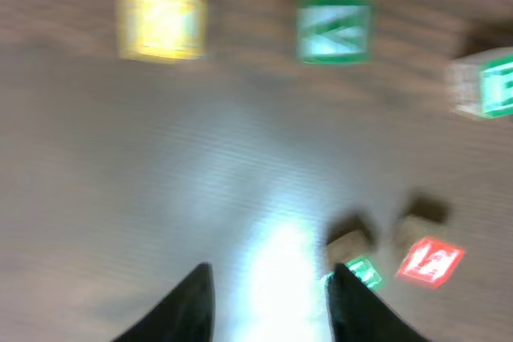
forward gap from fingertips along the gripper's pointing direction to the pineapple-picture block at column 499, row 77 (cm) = 8.7
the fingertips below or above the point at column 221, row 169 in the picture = below
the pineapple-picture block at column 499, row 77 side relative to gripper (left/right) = right
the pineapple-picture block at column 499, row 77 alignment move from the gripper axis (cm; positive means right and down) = (11.6, -4.7)
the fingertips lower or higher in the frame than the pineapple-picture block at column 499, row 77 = lower
